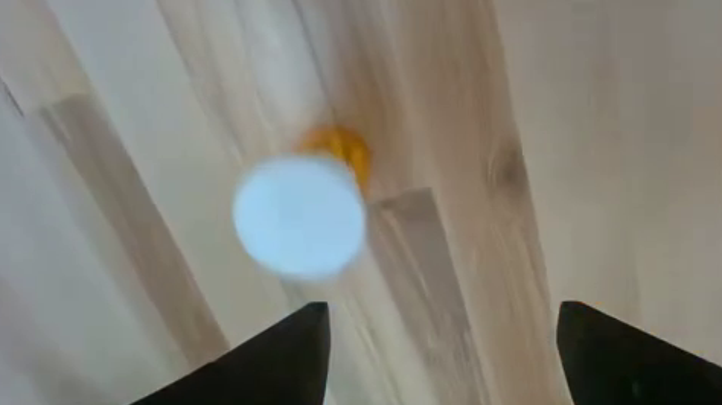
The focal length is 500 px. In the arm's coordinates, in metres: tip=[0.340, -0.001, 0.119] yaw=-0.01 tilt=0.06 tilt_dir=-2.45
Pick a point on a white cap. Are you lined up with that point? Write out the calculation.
White cap: at (297, 210)
Where the gripper would land: (440, 176)
Offset right in the image ~ -0.049 m
Offset up in the image ~ 0.006 m (measured parallel to the ground, though from here the point appears below the landing spot)
Image right, in the arm's axes = (cos(yaw), sin(yaw)) = (cos(-0.01), sin(-0.01)) = (1.000, -0.010)
Image up, in the arm's axes = (-sin(yaw), cos(yaw)) = (0.010, 1.000)
Move = offset right * image right + offset up * image up = -0.049 * (1.000, -0.010) + 0.006 * (0.010, 1.000) = (-0.049, 0.006) m
Target = tip + move = (0.340, -0.001) + (-0.049, 0.006) = (0.291, 0.005) m
Length of the move = sqrt((-0.049)**2 + 0.006**2) = 0.049 m
Lined up (within 0.02 m)? 0.049 >= 0.02, so no
